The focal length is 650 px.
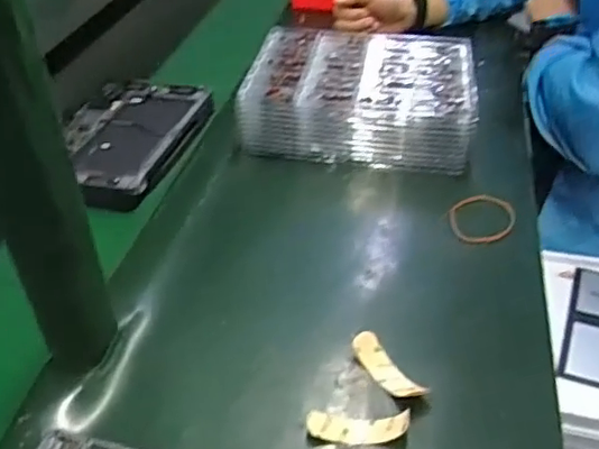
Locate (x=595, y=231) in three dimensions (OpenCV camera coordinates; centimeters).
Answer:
(37.9, 1.0, 85.4)

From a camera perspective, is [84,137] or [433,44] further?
[433,44]

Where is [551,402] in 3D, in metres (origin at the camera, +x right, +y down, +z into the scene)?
(0.188, 0.133, 0.490)

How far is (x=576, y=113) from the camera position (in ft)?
2.486

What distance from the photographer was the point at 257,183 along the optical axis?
2.480 ft

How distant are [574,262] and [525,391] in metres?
0.293

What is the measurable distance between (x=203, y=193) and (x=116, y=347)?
23.8 centimetres

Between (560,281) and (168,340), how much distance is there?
446 mm

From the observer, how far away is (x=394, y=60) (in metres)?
0.819

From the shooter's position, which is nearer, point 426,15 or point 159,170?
point 159,170

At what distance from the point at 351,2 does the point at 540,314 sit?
589mm

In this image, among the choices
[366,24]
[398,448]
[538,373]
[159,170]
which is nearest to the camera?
[398,448]

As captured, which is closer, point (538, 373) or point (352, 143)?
point (538, 373)

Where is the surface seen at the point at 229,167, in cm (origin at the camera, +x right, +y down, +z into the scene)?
(-8.1, -6.5, 75.9)

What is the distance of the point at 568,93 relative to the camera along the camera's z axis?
74.9cm

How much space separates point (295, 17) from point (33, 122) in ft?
2.701

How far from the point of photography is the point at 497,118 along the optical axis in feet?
2.804

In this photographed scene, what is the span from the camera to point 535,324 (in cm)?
56.7

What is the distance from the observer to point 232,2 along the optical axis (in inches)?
47.20

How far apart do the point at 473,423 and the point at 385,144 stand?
35.1cm

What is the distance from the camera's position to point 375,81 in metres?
0.776

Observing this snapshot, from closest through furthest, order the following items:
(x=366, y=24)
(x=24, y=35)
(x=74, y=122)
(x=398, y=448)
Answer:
(x=24, y=35), (x=398, y=448), (x=74, y=122), (x=366, y=24)

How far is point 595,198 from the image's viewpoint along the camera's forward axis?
2.820 ft
